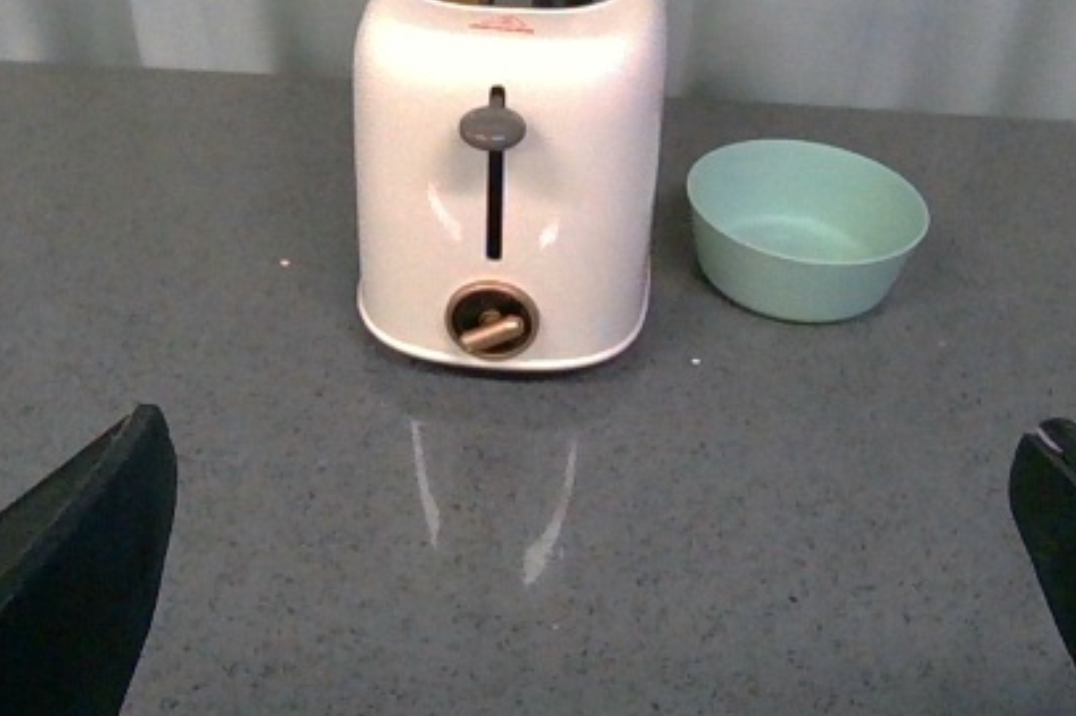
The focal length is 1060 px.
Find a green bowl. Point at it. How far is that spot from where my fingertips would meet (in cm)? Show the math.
Where the fingertips would meet: at (583, 451), depth ≈ 10.2 cm
Green bowl: at (805, 225), depth ≈ 58.3 cm
Ahead = object depth − fingertip depth = 58.3 − 10.2 = 48.1 cm
Right of the fingertips ≈ 16.5 cm
Down from the fingertips ≈ -2.3 cm
Total distance = √(ahead² + right² + down²) = √(48.1² + 16.5² + (-2.3)²) = 50.9 cm
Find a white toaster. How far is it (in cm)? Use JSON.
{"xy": [508, 149], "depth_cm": 37.8}
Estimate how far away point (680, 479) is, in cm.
42.6
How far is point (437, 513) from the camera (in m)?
0.41
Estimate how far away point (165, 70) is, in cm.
77.4
